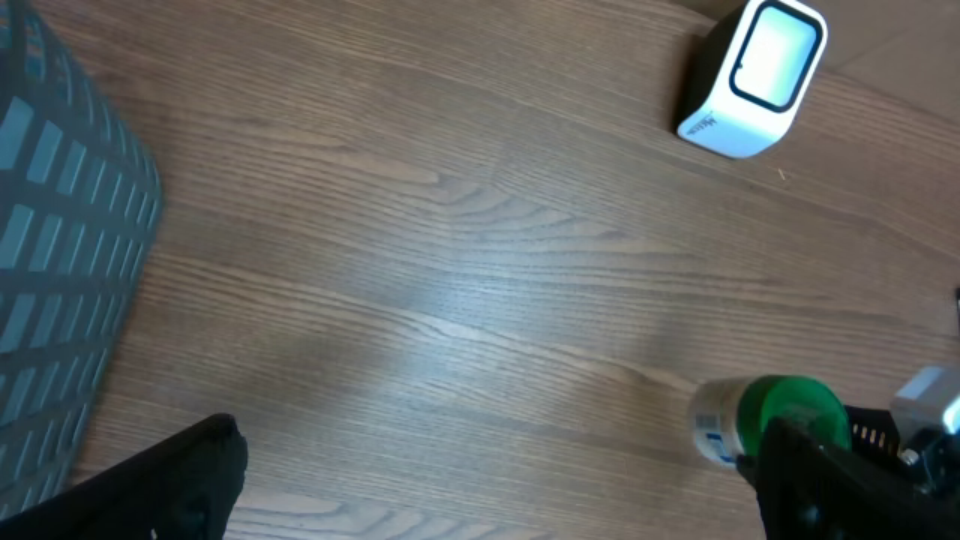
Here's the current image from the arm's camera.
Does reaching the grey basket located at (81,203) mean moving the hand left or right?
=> Confirmed: left.
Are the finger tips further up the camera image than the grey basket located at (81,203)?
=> No.
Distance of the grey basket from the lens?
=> Roughly 23.6 cm.
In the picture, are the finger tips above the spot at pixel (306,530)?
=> Yes.
